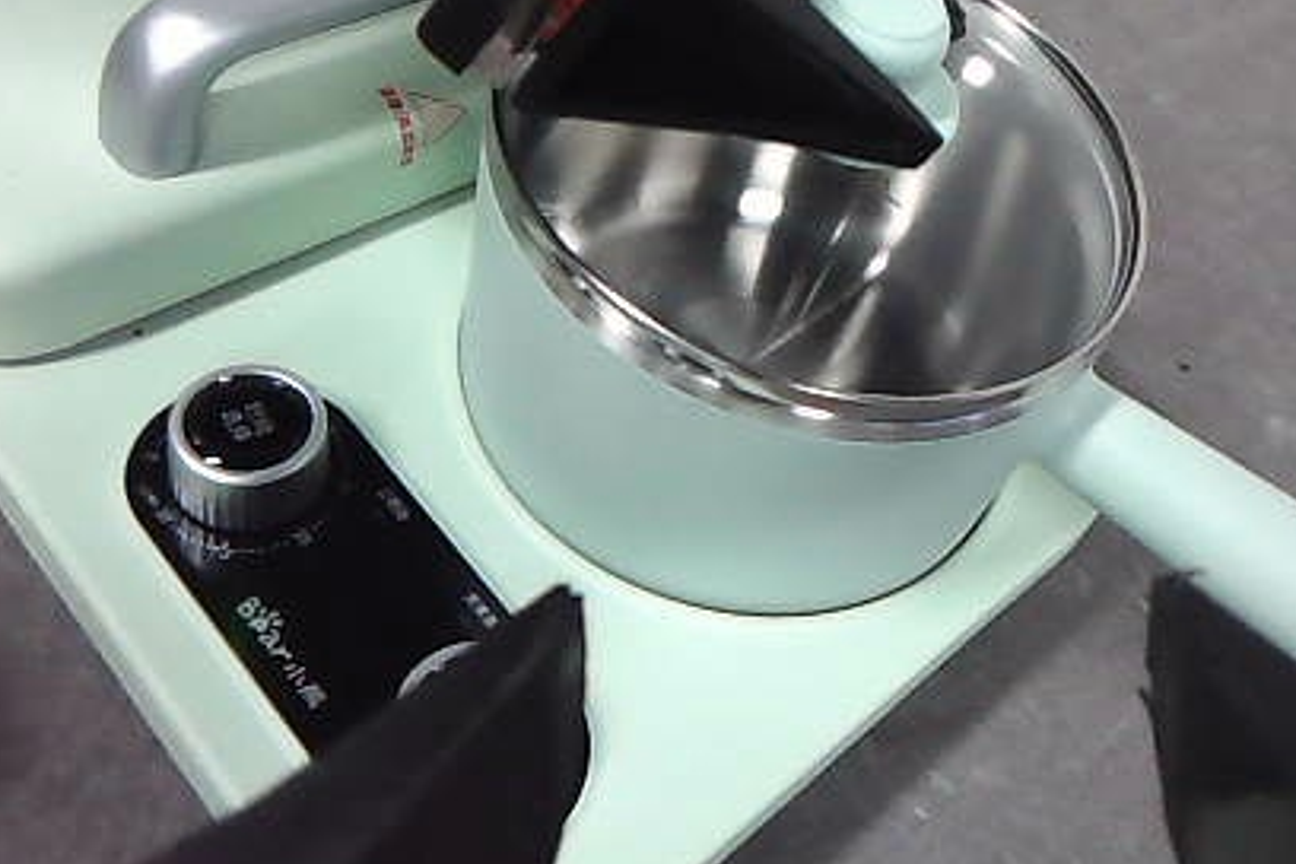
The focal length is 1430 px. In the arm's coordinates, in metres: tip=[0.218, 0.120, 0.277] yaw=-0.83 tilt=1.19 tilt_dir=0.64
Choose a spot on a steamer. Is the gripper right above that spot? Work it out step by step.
Steamer: at (748, 465)
Where the gripper would land: below the picture
Gap right in the picture ≈ 0.009 m
Gap up in the picture ≈ 0.123 m
Picture right, in the arm's axes = (cos(yaw), sin(yaw)) = (cos(-0.83), sin(-0.83)) = (0.675, -0.738)
Picture up, in the arm's axes = (-sin(yaw), cos(yaw)) = (0.738, 0.675)
Move = gap right × picture right + gap up × picture up = 0.009 × (0.675, -0.738) + 0.123 × (0.738, 0.675) = (0.097, 0.076) m
New position = tip + move = (0.218, 0.120) + (0.097, 0.076) = (0.315, 0.196) m
Length of the move = √(0.097² + 0.076²) = 0.123 m
Lined up (within 0.02 m)? 0.123 ≥ 0.02, so no
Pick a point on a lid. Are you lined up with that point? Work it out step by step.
Lid: at (1014, 182)
Where the gripper would land: below the picture
Gap right in the picture ≈ 0.070 m
Gap up in the picture ≈ 0.218 m
Picture right, in the arm's axes = (cos(yaw), sin(yaw)) = (cos(-0.83), sin(-0.83)) = (0.675, -0.738)
Picture up, in the arm's axes = (-sin(yaw), cos(yaw)) = (0.738, 0.675)
Move = gap right × picture right + gap up × picture up = 0.070 × (0.675, -0.738) + 0.218 × (0.738, 0.675) = (0.208, 0.095) m
New position = tip + move = (0.218, 0.120) + (0.208, 0.095) = (0.426, 0.215) m
Length of the move = √(0.208² + 0.095²) = 0.229 m
Lined up (within 0.02 m)? 0.229 ≥ 0.02, so no
